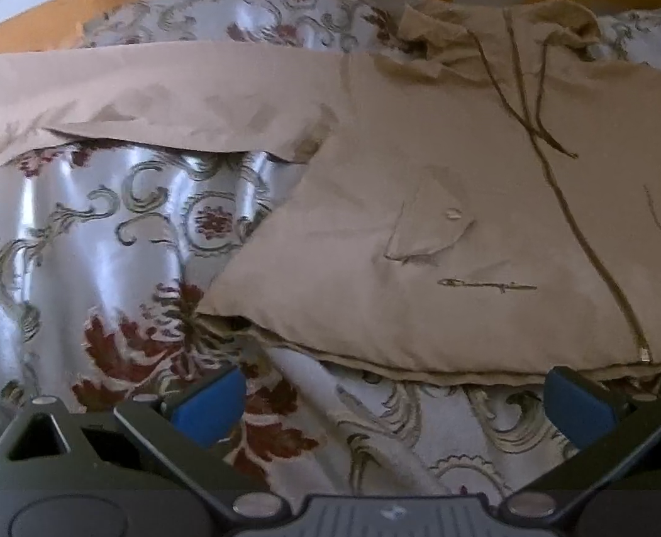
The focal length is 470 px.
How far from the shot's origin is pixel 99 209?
34.7 cm

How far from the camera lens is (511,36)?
56.6cm

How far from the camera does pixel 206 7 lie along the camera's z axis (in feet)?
1.925

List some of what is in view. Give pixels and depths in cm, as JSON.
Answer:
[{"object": "large tan hooded jacket", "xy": [516, 199], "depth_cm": 44.1}, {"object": "floral bedspread", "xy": [75, 249], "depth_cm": 30.4}]

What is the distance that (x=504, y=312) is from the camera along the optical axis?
0.323m

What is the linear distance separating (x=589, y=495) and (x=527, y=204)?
41.9 centimetres

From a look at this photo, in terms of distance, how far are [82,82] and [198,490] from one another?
523 mm

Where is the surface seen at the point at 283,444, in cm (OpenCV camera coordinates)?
(-3.0, 10.3, 26.0)

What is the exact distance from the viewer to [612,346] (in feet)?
0.913

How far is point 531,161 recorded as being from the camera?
19.56 inches

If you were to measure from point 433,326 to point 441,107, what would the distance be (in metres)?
0.370

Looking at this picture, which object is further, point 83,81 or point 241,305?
point 83,81

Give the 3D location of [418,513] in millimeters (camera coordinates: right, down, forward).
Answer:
(11, 34, 58)

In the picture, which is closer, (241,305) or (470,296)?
(241,305)

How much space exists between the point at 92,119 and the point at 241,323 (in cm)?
29.7

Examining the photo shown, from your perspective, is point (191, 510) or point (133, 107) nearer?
point (191, 510)

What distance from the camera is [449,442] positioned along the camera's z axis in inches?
10.34

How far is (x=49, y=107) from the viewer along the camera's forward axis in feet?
1.377
